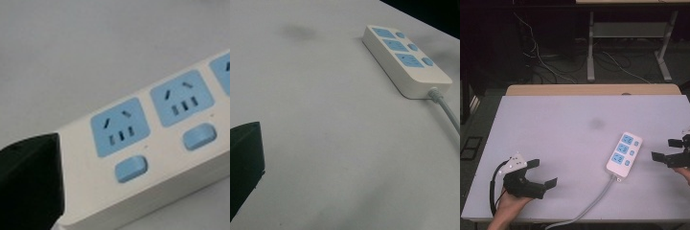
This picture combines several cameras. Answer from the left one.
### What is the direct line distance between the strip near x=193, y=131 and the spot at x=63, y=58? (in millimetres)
181

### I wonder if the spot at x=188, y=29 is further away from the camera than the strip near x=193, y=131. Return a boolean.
true

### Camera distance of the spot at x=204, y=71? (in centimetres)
21.8

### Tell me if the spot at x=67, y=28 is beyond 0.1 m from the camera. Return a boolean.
true

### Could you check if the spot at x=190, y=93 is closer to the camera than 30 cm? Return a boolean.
true

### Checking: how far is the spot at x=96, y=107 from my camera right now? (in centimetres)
28.4

